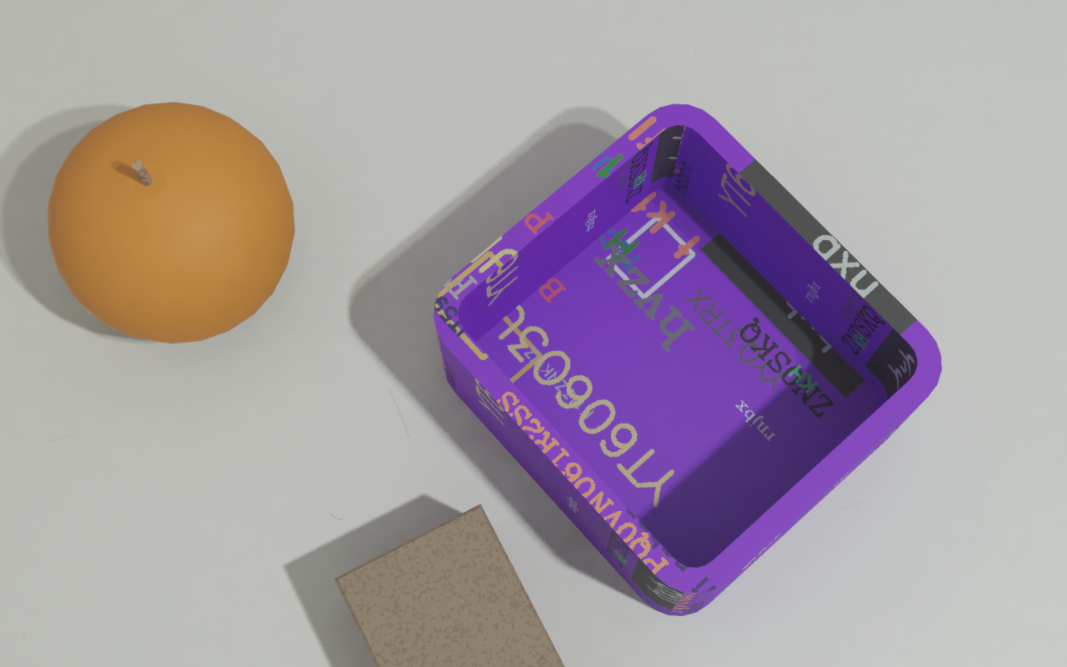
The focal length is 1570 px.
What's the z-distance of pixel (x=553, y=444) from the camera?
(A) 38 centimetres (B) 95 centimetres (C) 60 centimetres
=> (A) 38 centimetres
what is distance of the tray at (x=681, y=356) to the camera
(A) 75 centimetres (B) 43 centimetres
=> (B) 43 centimetres
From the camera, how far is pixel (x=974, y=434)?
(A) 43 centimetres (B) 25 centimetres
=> (A) 43 centimetres
